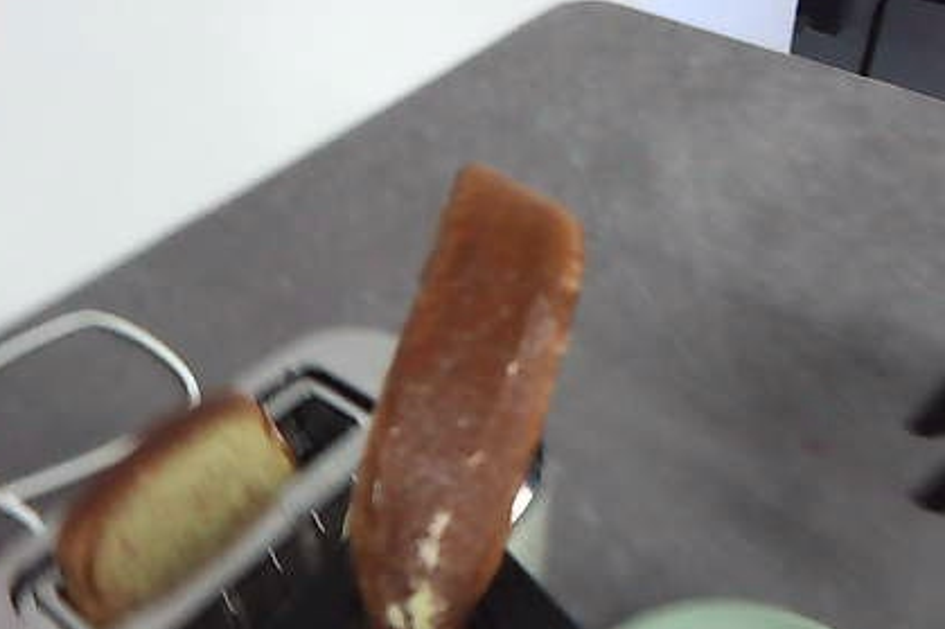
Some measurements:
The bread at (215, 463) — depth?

0.417m.

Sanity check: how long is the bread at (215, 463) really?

0.103m.

